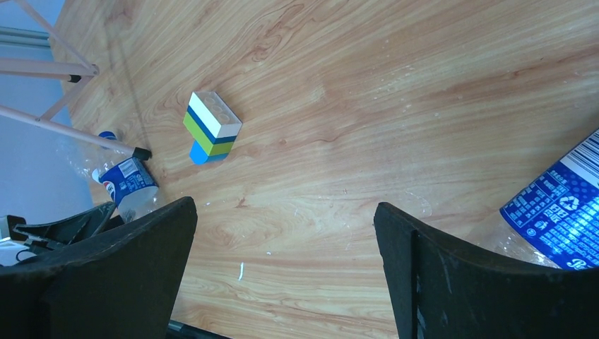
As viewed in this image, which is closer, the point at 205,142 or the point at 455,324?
the point at 455,324

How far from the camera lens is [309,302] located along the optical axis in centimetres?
34.1

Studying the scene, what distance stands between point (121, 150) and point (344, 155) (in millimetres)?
397

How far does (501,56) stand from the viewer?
19.4 cm

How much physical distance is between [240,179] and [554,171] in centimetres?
30.4

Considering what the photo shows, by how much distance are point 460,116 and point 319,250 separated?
0.186m

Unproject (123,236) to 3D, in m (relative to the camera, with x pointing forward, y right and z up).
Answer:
(0.095, -0.055, -0.022)

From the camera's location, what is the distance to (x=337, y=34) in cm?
26.4

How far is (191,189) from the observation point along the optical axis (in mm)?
459

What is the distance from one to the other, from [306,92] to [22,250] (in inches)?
18.39

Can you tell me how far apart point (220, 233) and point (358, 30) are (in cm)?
31.6

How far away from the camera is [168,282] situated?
11.8 centimetres

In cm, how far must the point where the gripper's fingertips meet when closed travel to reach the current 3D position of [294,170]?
17.4

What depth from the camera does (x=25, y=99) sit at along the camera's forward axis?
0.736 m

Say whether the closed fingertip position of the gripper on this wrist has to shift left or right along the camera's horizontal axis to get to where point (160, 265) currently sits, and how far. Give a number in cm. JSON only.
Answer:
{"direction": "left", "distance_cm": 4.4}

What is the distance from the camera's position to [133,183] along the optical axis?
505mm

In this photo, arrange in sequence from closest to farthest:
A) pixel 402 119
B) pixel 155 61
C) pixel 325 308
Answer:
1. pixel 402 119
2. pixel 325 308
3. pixel 155 61

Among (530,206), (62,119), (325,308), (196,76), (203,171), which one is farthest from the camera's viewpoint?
(62,119)

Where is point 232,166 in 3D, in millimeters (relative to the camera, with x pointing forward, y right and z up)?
(386, -81, 2)

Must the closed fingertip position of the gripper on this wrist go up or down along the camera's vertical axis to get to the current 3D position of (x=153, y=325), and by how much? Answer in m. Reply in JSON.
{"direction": "down", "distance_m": 0.038}

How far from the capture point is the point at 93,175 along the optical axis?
0.594m

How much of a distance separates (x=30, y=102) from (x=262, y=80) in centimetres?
74.8

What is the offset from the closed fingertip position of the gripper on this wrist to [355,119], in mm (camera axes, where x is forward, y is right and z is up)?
(117, 58, 60)

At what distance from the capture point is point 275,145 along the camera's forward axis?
33.3 cm

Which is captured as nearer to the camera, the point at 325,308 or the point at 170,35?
the point at 325,308

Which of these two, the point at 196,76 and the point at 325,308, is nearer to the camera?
the point at 325,308

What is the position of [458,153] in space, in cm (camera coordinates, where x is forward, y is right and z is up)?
(22.0, 11.8, 1.0)
